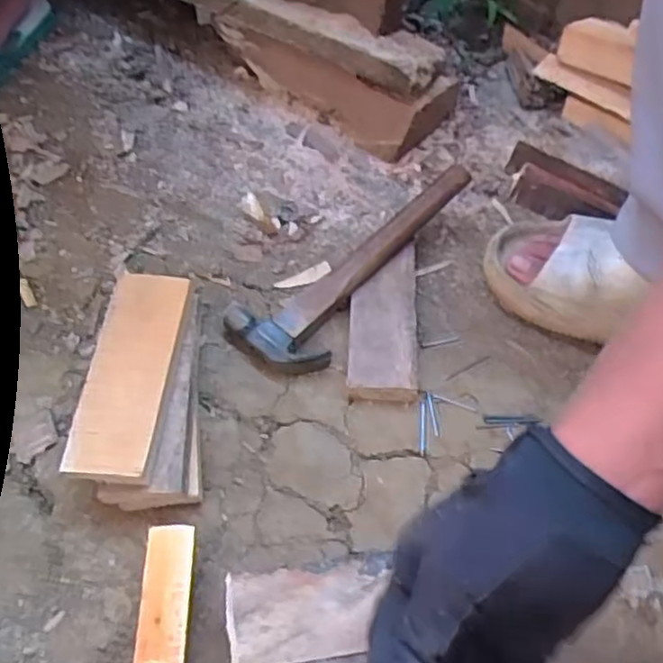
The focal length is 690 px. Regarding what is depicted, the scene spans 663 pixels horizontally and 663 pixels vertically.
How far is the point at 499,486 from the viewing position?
32.6cm

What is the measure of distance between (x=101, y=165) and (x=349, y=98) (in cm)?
27.5

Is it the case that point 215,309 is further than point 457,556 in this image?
Yes

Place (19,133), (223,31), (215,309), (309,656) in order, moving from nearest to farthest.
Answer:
(309,656) < (215,309) < (19,133) < (223,31)

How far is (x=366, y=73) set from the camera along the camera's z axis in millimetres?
699

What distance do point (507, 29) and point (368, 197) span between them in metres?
0.340

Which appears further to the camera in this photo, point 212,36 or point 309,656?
point 212,36

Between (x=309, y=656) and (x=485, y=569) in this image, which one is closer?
(x=485, y=569)

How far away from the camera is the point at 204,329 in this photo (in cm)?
61.7

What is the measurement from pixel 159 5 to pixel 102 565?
704 mm

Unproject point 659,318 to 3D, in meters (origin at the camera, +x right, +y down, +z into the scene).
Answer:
(0.145, -0.006, 0.302)

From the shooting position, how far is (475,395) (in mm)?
605

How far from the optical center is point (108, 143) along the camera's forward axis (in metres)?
0.734

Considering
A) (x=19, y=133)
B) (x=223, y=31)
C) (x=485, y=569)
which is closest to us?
(x=485, y=569)

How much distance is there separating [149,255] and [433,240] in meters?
0.282

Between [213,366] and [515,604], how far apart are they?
0.357 meters

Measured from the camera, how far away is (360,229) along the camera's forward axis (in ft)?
2.289

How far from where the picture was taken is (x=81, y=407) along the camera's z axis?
1.670 ft

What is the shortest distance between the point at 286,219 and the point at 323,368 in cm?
17.1

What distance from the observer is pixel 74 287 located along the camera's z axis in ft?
2.097

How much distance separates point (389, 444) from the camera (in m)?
0.574

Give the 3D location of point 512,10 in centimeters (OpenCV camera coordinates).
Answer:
(22.9, -40.7, 87.0)

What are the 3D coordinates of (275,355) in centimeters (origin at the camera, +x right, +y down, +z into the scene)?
(-4.8, 2.0, 58.1)
